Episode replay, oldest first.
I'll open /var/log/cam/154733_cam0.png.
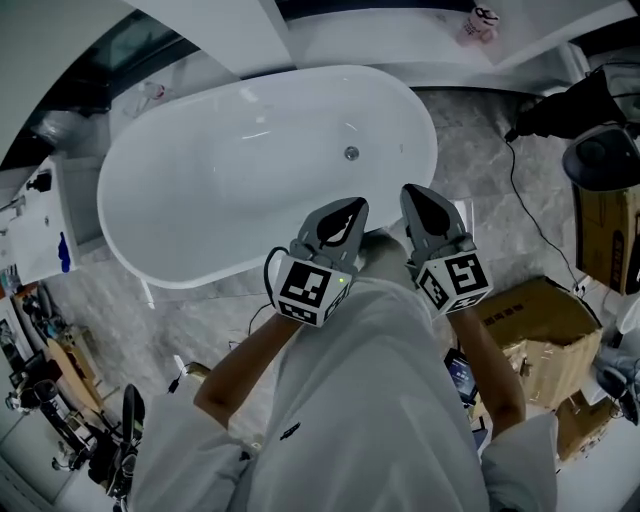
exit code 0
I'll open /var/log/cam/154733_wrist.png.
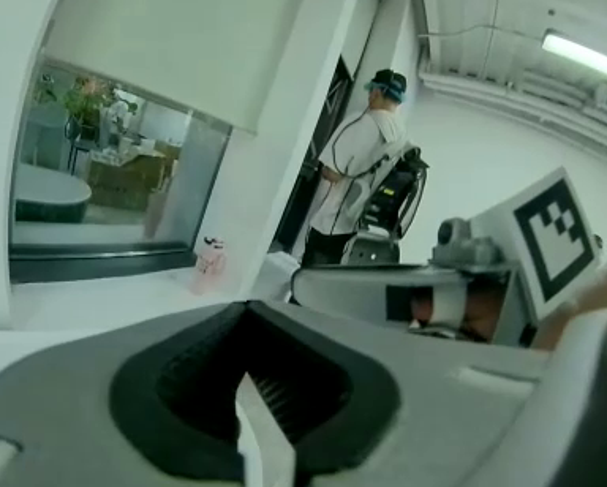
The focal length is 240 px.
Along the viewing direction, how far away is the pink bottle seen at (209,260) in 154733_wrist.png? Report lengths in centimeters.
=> 88.2
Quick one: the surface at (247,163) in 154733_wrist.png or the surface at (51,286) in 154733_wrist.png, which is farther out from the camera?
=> surface at (247,163) in 154733_wrist.png
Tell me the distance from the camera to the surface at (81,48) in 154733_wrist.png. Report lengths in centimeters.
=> 25.8
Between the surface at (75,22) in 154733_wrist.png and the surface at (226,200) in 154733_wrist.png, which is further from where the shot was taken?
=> surface at (226,200) in 154733_wrist.png
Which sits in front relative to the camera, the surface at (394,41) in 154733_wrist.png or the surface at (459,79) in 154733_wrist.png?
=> surface at (394,41) in 154733_wrist.png
